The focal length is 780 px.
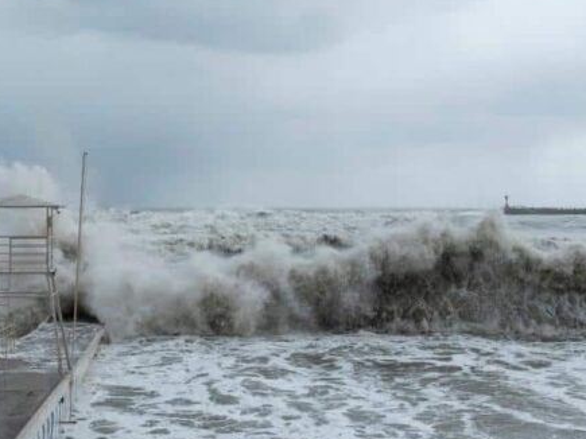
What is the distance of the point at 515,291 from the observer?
2286 cm

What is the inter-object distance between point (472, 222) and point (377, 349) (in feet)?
27.5

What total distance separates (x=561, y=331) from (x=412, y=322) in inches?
150

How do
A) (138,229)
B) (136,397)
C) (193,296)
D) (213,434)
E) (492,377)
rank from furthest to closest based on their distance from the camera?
1. (138,229)
2. (193,296)
3. (492,377)
4. (136,397)
5. (213,434)

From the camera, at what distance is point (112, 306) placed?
20.2 meters

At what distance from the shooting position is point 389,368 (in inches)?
608

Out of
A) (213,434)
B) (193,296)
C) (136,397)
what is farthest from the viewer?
(193,296)

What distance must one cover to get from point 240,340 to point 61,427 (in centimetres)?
873

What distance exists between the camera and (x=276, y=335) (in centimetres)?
1973

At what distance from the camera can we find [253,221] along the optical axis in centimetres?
4934

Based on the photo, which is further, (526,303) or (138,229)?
(138,229)

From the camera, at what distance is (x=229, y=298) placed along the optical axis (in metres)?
20.5

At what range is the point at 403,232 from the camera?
932 inches

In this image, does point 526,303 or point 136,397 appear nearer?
point 136,397

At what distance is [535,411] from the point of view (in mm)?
11989

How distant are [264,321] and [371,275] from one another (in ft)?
12.1

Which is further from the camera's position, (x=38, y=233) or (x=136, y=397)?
(x=38, y=233)

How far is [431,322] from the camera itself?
2118 cm

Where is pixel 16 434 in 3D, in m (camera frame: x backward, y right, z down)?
(-8.10, -2.94, 2.30)

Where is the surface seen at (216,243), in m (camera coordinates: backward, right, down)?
(-32.36, -3.20, 0.99)

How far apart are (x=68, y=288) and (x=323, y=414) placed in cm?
1215

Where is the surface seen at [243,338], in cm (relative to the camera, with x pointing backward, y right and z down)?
(-1916, -123, 292)

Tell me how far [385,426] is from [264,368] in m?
4.51
